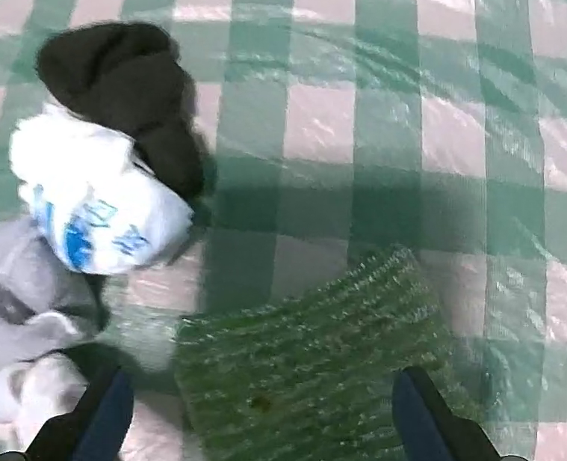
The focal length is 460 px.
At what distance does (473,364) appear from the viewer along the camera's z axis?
0.560 ft

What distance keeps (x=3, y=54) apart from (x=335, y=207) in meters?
0.20

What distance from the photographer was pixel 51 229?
0.14m

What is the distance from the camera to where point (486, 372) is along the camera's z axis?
169 millimetres

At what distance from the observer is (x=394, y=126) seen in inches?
7.73

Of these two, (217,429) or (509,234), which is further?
(509,234)

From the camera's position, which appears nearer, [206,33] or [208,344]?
[208,344]

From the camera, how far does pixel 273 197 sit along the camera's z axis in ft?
0.63

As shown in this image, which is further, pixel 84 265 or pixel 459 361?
pixel 459 361

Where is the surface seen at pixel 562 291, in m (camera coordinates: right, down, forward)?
(0.123, 0.025, 0.175)

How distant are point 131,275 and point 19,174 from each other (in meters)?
0.07

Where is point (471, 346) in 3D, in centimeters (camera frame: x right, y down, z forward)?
(7.7, 4.6, 17.3)

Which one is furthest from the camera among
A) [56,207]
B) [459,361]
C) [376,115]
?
[376,115]

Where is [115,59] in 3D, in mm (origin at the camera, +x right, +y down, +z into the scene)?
(-69, -72, 173)

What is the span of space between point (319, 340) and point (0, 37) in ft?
0.78

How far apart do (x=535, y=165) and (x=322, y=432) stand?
0.489ft

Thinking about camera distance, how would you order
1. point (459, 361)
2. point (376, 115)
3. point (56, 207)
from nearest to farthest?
point (56, 207) < point (459, 361) < point (376, 115)

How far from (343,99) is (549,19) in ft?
0.40

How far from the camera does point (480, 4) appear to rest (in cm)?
19.7

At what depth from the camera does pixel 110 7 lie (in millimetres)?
214

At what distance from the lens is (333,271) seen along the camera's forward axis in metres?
0.18

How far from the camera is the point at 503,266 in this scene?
0.592ft

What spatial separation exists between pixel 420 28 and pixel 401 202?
0.287 ft
